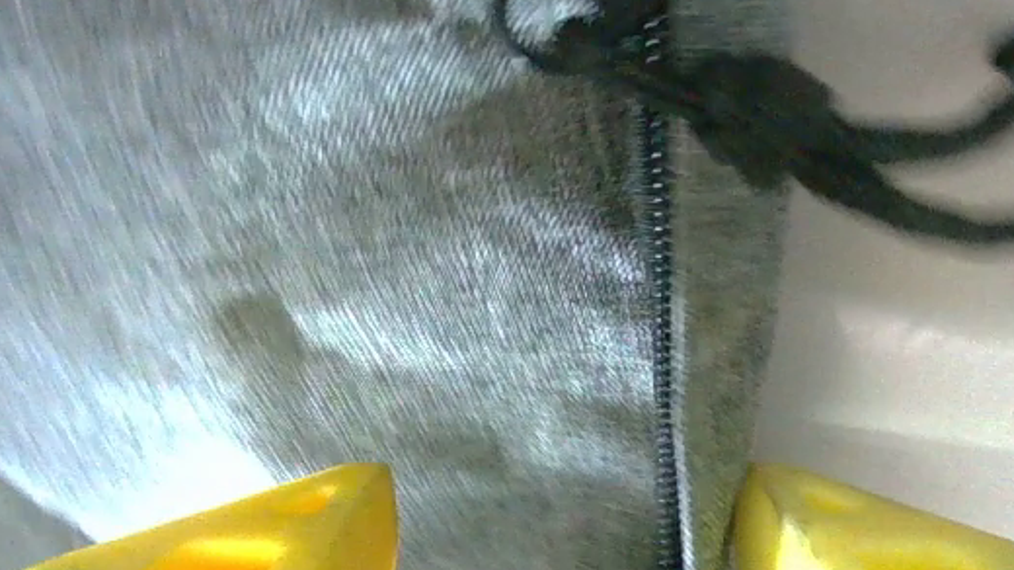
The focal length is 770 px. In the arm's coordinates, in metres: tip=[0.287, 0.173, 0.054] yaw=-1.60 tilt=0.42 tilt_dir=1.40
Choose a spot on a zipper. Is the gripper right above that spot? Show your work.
Zipper: pixel (658, 346)
Going straight down, the gripper lands at: (625, 406)
Gap right in the image ≈ 0.005 m
Gap up in the image ≈ 0.011 m
Image right, in the arm's axes = (cos(yaw), sin(yaw)) = (cos(-1.60), sin(-1.60)) = (-0.029, -1.000)
Image up, in the arm's axes = (-sin(yaw), cos(yaw)) = (1.000, -0.029)
Move = gap right * image right + gap up * image up = 0.005 * (-0.029, -1.000) + 0.011 * (1.000, -0.029) = (0.011, -0.005) m
Goal = tip + move = (0.287, 0.173) + (0.011, -0.005) = (0.298, 0.168) m
Distance to move = sqrt(0.011^2 + (-0.005)^2) = 0.012 m
Lined up (within 0.02 m)? 0.012 < 0.02, so yes
